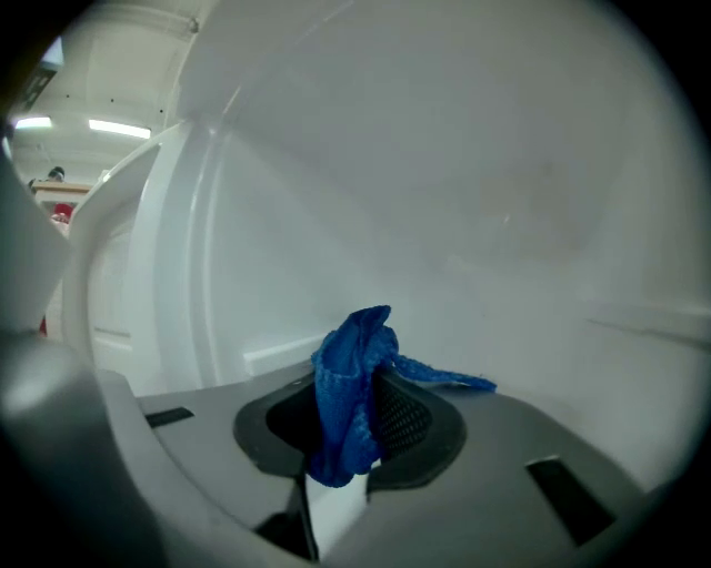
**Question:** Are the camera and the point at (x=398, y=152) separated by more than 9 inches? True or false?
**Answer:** False.

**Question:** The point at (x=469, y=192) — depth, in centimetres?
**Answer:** 12.9 centimetres.

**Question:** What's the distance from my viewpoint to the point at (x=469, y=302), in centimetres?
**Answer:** 13.9 centimetres.

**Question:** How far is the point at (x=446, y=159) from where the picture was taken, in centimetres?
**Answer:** 13.4 centimetres.

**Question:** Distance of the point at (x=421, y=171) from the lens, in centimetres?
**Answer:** 14.9 centimetres.

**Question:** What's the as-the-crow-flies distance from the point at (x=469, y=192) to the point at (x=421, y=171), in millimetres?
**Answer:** 53 millimetres.

